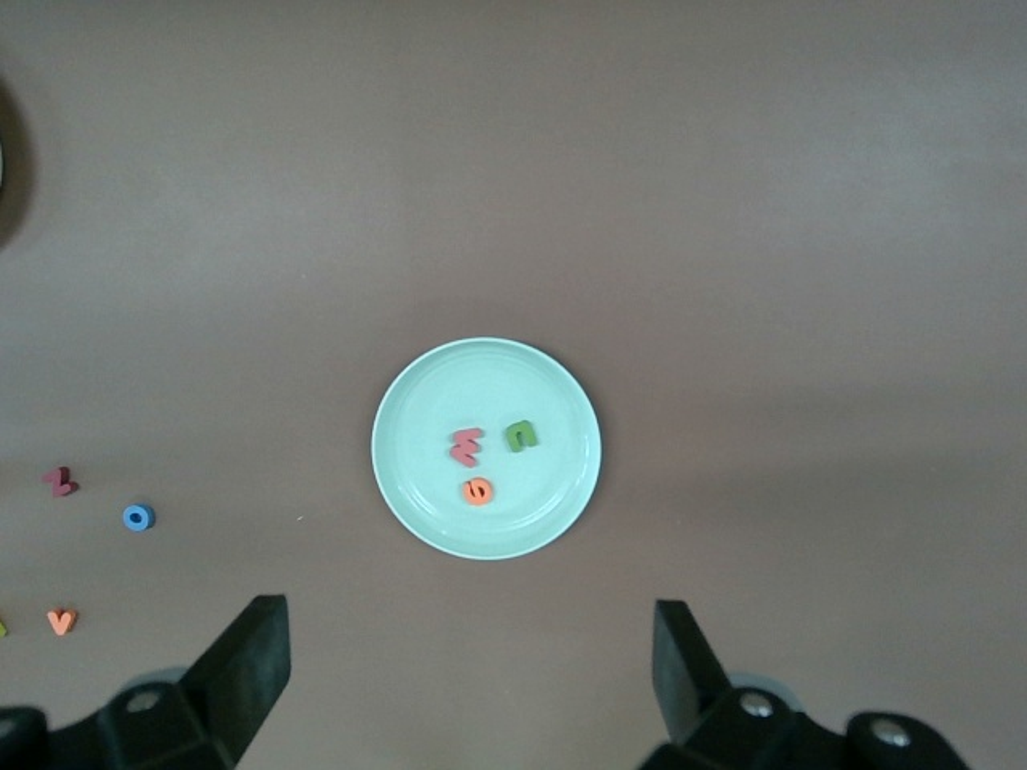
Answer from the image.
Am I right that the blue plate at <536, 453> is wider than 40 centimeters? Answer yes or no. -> No
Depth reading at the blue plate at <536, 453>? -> 55.3 centimeters
